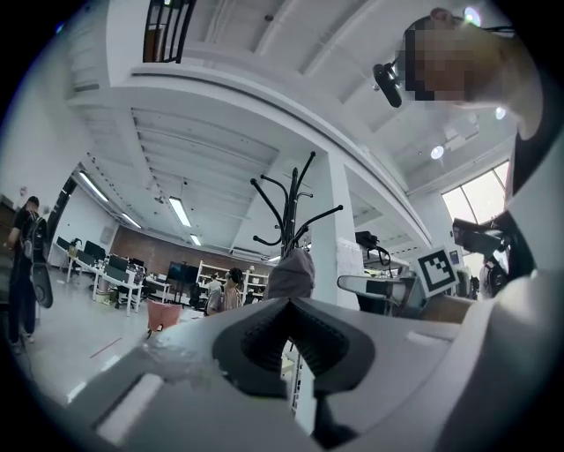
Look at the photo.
Prompt: Compute the depth of point x=239, y=248 in camera coordinates. Answer in a sentence.
Response: The depth of point x=239, y=248 is 4.2 m.

Prompt: Find which of the cap @ x=291, y=274 and point x=199, y=141 lies farther from the camera. Answer in a sentence.
Response: Depth comparison of the cap @ x=291, y=274 and point x=199, y=141: the farther is point x=199, y=141.

Prompt: At what distance from the camera does point x=369, y=208 appear? Answer in a sentence.
Response: Relative to the camera, point x=369, y=208 sits at a depth of 2.2 m.

Prompt: What's the distance to point x=196, y=220 from the camera position? Answer in a sentence.
Response: The camera sees point x=196, y=220 at a depth of 3.0 m.

Prompt: Point x=333, y=129 vs point x=165, y=257: is the first one nearer the camera? (yes/no)
Response: yes

Prompt: What depth does the camera see point x=190, y=145 at? Answer in a sentence.
Response: Relative to the camera, point x=190, y=145 sits at a depth of 1.3 m.

Prompt: Length of the straight line joining point x=165, y=257 and the cap @ x=291, y=274? Answer in a sentence.
Response: From point x=165, y=257 to the cap @ x=291, y=274 it is 5.0 m.

